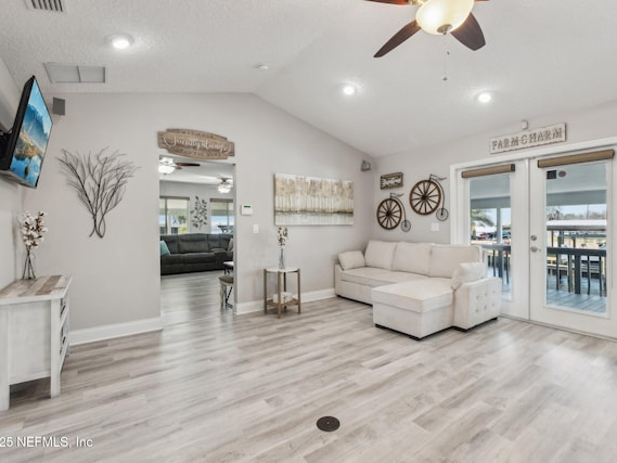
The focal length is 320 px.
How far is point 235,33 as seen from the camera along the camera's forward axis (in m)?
2.85

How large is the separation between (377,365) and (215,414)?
4.69 ft

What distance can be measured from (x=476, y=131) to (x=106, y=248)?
4.99 metres

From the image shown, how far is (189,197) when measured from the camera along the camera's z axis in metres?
10.5

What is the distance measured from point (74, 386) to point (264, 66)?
3.54 metres

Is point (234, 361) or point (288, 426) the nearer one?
point (288, 426)

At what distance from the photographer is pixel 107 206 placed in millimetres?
3746

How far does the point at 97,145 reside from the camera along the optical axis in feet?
12.1

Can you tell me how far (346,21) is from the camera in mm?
3020

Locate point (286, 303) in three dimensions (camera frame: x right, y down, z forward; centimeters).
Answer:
(-30, 101, 454)

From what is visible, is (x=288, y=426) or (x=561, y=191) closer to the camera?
(x=288, y=426)

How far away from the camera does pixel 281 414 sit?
219 cm

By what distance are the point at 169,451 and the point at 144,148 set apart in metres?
3.30

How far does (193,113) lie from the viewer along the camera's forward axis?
428cm

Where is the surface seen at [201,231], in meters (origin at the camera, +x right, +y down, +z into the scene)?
(-3.54, 0.00, 10.80)

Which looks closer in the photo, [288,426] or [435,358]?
[288,426]

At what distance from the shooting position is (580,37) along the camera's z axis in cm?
268

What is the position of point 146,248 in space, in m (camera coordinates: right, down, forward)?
(-1.94, 0.21, 3.96)

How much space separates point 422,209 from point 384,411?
3710 millimetres

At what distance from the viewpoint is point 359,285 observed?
5.08m

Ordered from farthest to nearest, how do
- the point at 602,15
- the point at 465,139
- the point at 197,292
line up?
the point at 197,292 → the point at 465,139 → the point at 602,15

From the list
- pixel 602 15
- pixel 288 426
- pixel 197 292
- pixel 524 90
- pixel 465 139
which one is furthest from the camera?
pixel 197 292

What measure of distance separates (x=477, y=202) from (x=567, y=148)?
130 cm
